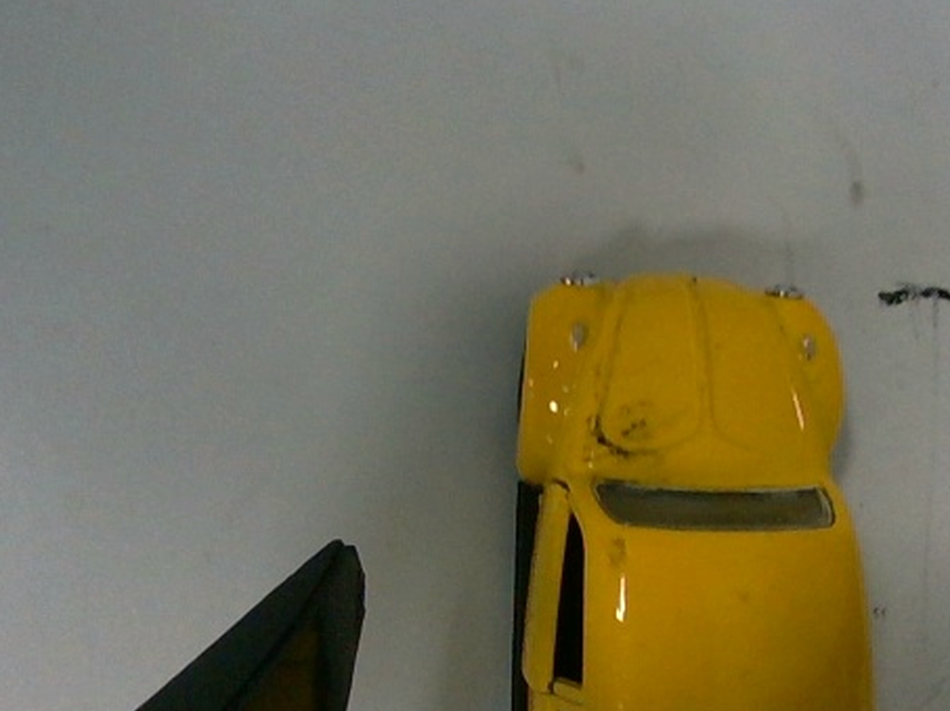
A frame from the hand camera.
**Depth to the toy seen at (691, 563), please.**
Roughly 0.096 metres

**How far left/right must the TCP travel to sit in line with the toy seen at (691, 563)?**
Right: 0.003 metres

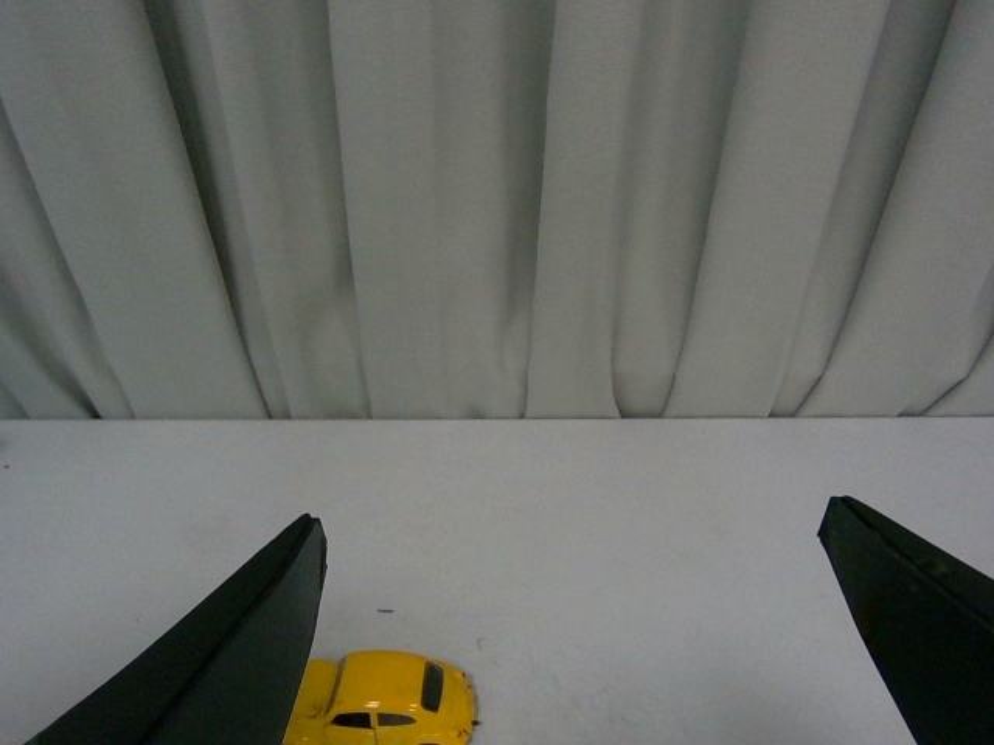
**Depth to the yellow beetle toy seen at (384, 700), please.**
Roughly 0.295 metres

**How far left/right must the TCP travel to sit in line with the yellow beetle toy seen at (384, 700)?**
Left: 0.063 metres

